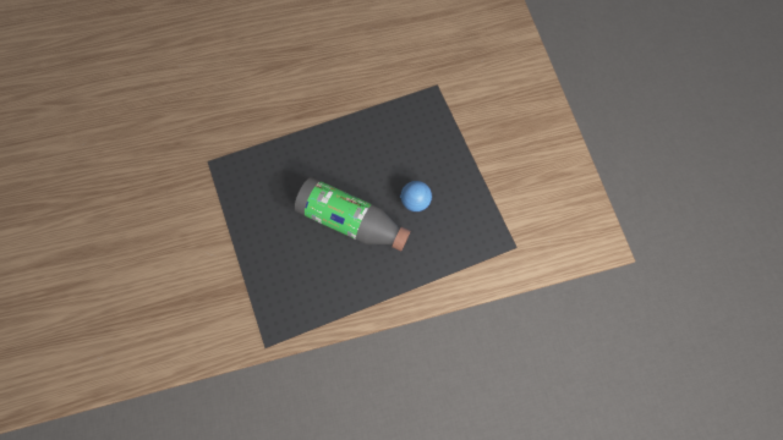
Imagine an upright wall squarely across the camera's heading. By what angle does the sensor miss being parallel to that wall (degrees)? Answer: 73
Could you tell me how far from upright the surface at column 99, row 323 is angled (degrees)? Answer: 90
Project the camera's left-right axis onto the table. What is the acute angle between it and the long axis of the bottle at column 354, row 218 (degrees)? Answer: 25
